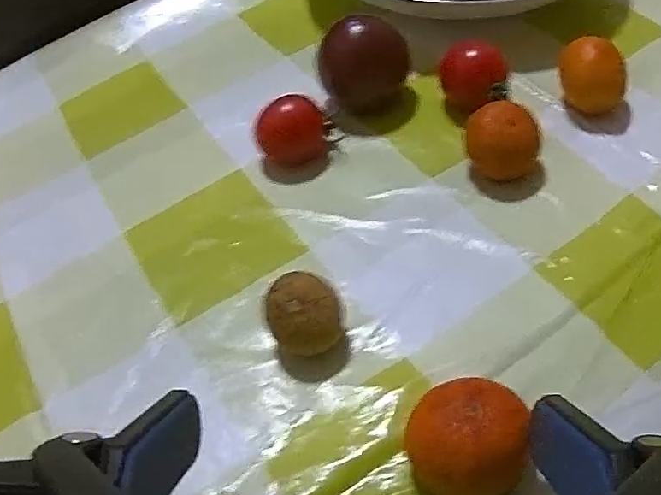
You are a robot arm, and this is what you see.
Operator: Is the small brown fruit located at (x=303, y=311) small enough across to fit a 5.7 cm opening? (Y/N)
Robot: Y
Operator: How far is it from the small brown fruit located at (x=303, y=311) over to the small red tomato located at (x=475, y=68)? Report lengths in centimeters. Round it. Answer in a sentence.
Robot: The small brown fruit located at (x=303, y=311) and the small red tomato located at (x=475, y=68) sit about 13 cm from each other.
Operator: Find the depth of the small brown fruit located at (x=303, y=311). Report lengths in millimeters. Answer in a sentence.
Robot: Measured from the camera, the small brown fruit located at (x=303, y=311) is 189 mm away.
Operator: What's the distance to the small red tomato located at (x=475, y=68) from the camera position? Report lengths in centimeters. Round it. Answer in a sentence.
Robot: The distance between the lens and the small red tomato located at (x=475, y=68) is 25 cm.
